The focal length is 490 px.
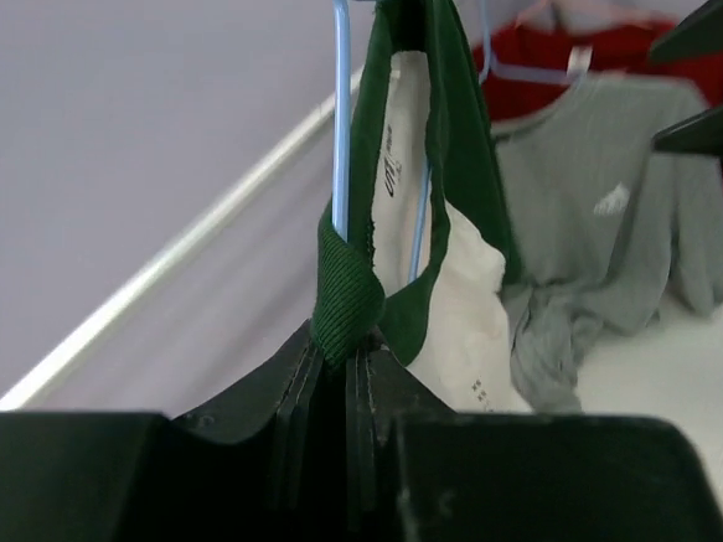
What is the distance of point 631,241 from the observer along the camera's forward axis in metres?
0.674

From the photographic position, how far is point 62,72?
0.452 metres

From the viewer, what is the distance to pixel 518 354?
737 mm

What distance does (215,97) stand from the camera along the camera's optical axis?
1.822ft

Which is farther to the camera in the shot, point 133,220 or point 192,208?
point 192,208

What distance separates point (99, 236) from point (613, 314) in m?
0.677

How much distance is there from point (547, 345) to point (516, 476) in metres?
0.734

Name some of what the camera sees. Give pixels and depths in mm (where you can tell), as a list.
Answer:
- green collar (347, 299): 121 mm
- hanger wire (341, 130)

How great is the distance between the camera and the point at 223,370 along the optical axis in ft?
2.215

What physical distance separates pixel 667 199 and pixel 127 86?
646 mm

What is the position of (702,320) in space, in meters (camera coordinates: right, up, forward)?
(0.490, -0.071, 0.692)

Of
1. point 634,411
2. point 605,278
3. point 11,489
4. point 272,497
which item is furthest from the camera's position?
point 605,278

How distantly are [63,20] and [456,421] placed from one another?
55.2 cm

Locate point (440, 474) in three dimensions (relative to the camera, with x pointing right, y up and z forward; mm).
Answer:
(5, -14, 32)

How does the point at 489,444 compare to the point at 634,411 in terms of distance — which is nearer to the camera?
the point at 489,444

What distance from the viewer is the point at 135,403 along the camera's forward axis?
0.597m

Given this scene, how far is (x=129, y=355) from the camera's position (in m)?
0.578

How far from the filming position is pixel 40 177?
46.2cm
